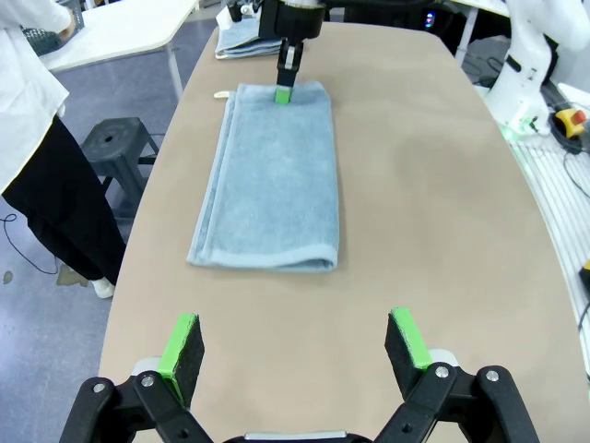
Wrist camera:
<question>need distance the white side table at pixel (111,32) to the dark stool at pixel (116,148)</question>
<answer>47.4 cm</answer>
<question>Any idea how wide the pale blue-grey towel is?</question>
<answer>17.5 cm</answer>
<question>How far away from the viewer does the dark stool sit?</question>
<answer>117.2 cm</answer>
